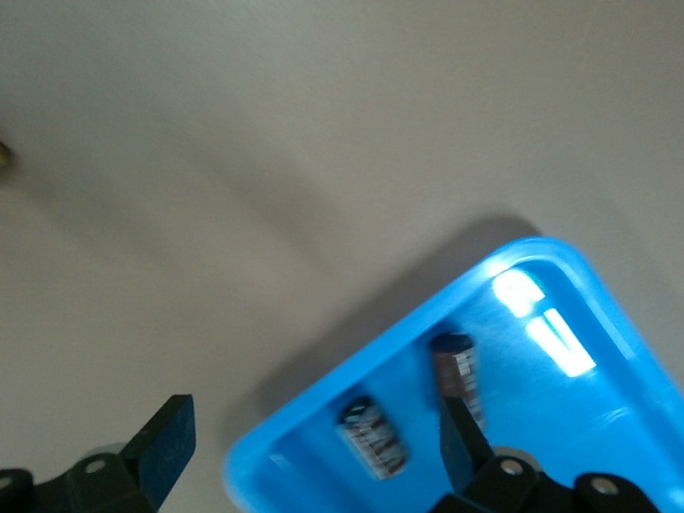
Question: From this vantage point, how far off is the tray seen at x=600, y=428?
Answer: 287 millimetres

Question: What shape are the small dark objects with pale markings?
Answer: Cylindrical

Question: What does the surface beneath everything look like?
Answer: Plain, pale greyish-beige surface

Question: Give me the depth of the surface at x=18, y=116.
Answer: 251 millimetres

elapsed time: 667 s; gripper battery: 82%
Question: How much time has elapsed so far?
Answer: The elapsed time is 667 s.

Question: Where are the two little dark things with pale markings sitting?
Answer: They are inside the blue tray.

